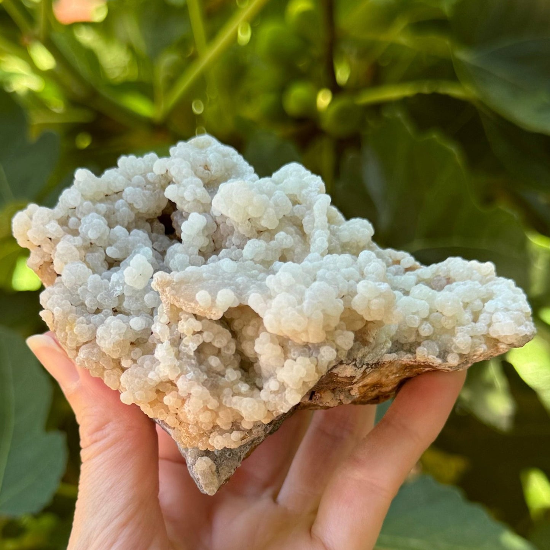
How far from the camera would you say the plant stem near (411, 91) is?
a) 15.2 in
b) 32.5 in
a
